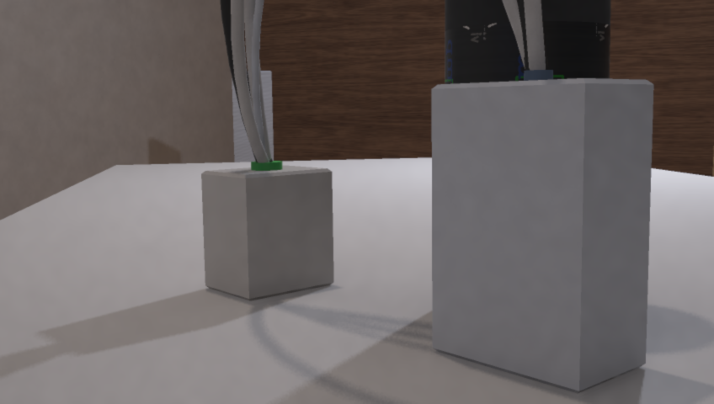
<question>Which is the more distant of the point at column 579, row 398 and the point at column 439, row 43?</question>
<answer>the point at column 439, row 43</answer>
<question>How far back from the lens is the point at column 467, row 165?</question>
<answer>about 13.7 inches</answer>
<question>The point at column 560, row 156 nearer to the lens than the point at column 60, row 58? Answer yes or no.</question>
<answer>yes</answer>
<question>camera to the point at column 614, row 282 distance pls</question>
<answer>about 12.8 inches</answer>
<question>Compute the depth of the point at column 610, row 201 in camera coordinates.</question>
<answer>about 12.6 inches</answer>
